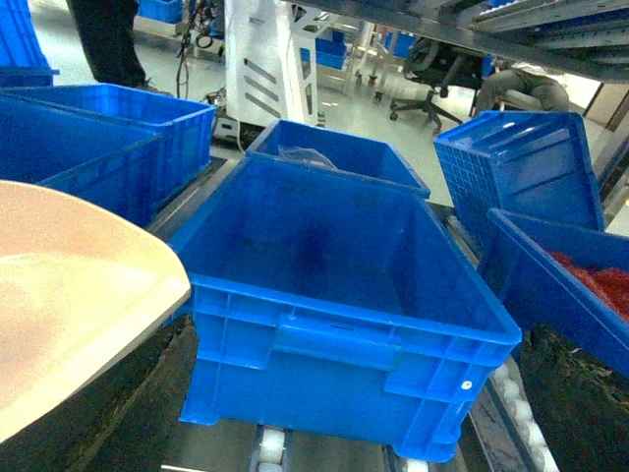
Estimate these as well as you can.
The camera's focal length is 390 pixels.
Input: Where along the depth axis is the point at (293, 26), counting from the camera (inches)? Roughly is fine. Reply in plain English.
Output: Looking through the camera, the point at (293, 26) is about 64 inches away.
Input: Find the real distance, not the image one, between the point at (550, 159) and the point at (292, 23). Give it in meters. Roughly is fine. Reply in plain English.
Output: Taking depth into account, the point at (550, 159) and the point at (292, 23) are 1.26 meters apart.
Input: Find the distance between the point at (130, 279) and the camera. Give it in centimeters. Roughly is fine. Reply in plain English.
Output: The estimated depth of the point at (130, 279) from the camera is 28 centimeters.
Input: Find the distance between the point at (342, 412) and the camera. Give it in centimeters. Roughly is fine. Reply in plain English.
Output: Measured from the camera, the point at (342, 412) is 37 centimeters away.
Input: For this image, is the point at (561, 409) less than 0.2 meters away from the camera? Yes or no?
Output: Yes
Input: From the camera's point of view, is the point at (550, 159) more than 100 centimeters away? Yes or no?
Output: No
